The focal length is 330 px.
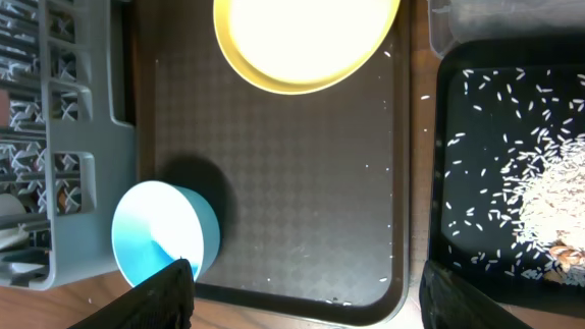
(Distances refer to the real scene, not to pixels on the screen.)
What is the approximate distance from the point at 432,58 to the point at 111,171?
0.350 meters

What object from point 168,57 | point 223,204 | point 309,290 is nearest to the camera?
point 309,290

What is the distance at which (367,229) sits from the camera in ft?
0.982

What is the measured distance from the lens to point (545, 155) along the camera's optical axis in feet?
0.806

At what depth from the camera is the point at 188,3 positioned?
37.5 centimetres

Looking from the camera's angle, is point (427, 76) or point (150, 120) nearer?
point (427, 76)

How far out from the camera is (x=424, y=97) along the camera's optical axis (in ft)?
0.923

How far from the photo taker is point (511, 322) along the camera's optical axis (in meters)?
0.060

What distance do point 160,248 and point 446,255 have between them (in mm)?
306

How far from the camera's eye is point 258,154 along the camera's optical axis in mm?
342

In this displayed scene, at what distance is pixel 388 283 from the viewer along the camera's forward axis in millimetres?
292

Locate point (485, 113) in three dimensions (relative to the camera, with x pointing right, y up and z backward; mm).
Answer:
(157, 41, -262)

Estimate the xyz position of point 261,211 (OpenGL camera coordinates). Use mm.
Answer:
(-32, -48, -341)

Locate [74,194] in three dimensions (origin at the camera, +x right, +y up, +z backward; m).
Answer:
(-0.225, -0.031, -0.347)

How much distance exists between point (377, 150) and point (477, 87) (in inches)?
3.75

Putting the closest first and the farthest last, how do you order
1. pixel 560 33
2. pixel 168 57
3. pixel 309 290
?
pixel 560 33 → pixel 309 290 → pixel 168 57

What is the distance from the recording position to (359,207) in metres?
0.302

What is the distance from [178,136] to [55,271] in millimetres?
176

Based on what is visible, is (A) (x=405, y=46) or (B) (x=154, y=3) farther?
(B) (x=154, y=3)

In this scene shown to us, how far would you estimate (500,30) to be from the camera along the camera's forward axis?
24.2 cm

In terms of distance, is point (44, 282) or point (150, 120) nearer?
point (44, 282)

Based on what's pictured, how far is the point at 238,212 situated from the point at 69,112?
0.202 metres

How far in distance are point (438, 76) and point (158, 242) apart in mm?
344
